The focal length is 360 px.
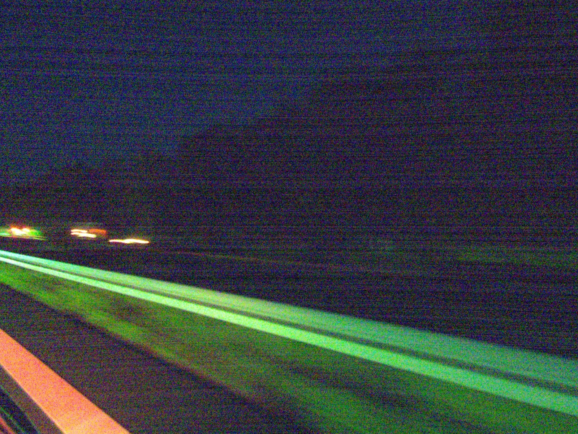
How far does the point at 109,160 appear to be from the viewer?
6702 cm

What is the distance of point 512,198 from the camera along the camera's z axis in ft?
74.6

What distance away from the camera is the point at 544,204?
21468 mm

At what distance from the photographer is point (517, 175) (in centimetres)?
2234

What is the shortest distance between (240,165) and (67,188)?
161 ft

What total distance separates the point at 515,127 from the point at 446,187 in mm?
5271

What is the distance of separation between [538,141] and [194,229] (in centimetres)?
3410

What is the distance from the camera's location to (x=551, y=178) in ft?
70.2

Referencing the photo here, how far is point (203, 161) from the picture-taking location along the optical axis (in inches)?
1719

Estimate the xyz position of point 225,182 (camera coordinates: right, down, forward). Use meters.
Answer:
(-7.28, -3.77, 41.03)

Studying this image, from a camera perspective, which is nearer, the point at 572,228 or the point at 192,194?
the point at 572,228

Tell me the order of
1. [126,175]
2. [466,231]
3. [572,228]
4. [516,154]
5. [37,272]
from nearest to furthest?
[37,272] < [572,228] < [516,154] < [466,231] < [126,175]

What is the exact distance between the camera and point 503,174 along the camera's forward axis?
22.8 metres

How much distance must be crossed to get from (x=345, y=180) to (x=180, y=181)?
25.9 metres

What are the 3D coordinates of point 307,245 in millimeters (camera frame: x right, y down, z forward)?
(1556, 2328, 30720)

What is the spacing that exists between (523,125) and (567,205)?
5.12 m

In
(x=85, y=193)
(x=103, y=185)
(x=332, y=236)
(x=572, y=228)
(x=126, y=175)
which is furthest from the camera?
(x=85, y=193)

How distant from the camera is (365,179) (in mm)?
29267

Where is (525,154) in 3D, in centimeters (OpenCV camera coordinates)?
(1463, -377, 2251)

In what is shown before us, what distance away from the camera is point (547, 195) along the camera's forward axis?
21480 mm

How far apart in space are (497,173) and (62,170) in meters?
82.3

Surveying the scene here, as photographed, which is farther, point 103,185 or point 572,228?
point 103,185

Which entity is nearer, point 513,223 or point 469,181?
point 513,223
